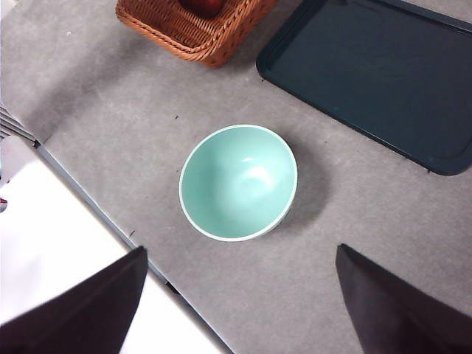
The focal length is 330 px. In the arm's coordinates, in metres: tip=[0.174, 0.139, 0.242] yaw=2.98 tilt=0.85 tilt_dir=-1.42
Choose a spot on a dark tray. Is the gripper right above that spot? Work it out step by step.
Dark tray: at (383, 74)
Spot straight below the gripper: (317, 300)
Offset right in the image ≈ 0.094 m
Offset up in the image ≈ 0.232 m
Image right, in the arm's axes = (cos(yaw), sin(yaw)) = (cos(2.98), sin(2.98)) = (-0.987, 0.161)
Image up, in the arm's axes = (-sin(yaw), cos(yaw)) = (-0.161, -0.987)
Move = offset right × image right + offset up × image up = 0.094 × (-0.987, 0.161) + 0.232 × (-0.161, -0.987) = (-0.130, -0.214) m
Goal = tip + move = (0.174, 0.139) + (-0.130, -0.214) = (0.044, -0.075) m
Length of the move = √((-0.130)² + (-0.214)²) = 0.250 m
Lined up (within 0.02 m)? 0.250 ≥ 0.02, so no
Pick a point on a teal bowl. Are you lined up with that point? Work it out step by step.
Teal bowl: at (238, 181)
Spot straight below the gripper: (317, 300)
Offset right in the image ≈ -0.078 m
Offset up in the image ≈ 0.128 m
Image right, in the arm's axes = (cos(yaw), sin(yaw)) = (cos(2.98), sin(2.98)) = (-0.987, 0.161)
Image up, in the arm's axes = (-sin(yaw), cos(yaw)) = (-0.161, -0.987)
Move = offset right × image right + offset up × image up = -0.078 × (-0.987, 0.161) + 0.128 × (-0.161, -0.987) = (0.056, -0.139) m
Goal = tip + move = (0.174, 0.139) + (0.056, -0.139) = (0.230, 0.000) m
Length of the move = √(0.056² + (-0.139)²) = 0.150 m
Lined up (within 0.02 m)? 0.150 ≥ 0.02, so no
